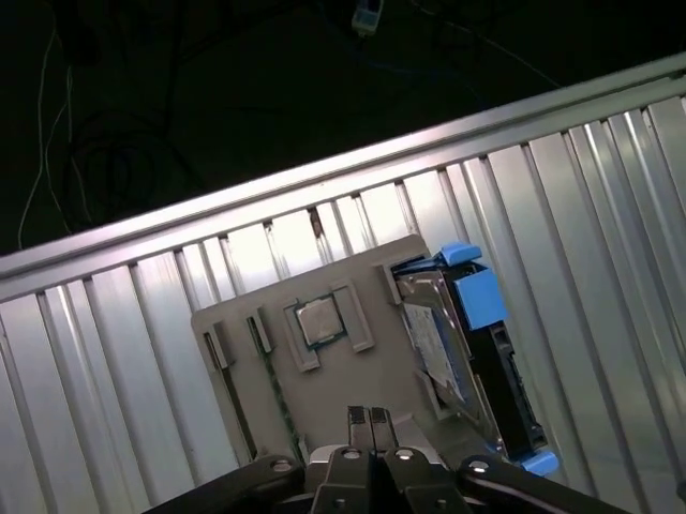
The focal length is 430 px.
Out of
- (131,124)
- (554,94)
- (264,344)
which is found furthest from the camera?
(131,124)

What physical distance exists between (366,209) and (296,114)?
34.59 inches

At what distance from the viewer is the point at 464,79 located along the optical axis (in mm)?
1194

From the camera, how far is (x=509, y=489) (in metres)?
0.097

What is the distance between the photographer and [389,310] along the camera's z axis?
13.97 inches

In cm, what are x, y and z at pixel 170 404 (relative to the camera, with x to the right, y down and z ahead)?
(-14.4, 11.9, 35.3)

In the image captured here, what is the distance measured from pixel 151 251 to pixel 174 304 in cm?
4.9

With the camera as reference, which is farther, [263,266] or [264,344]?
[263,266]

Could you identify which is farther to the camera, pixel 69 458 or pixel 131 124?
pixel 131 124

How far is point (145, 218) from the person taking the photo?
35.7cm

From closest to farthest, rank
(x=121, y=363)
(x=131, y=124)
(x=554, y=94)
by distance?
1. (x=121, y=363)
2. (x=554, y=94)
3. (x=131, y=124)

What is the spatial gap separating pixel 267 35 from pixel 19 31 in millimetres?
670

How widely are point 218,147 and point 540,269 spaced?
978 mm

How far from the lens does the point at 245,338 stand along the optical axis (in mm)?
349

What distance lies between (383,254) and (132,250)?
0.212 metres

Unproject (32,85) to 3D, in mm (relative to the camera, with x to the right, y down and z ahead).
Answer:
(-842, -483, 1138)

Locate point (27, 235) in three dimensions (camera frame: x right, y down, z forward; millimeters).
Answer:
(-847, -75, 1125)

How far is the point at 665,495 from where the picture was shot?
36.7 centimetres

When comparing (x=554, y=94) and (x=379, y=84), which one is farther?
(x=379, y=84)

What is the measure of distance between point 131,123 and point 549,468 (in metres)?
1.250

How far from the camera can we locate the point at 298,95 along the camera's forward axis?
1.157 metres

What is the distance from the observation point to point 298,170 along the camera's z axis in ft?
1.194

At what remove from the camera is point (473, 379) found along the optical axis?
0.713 ft
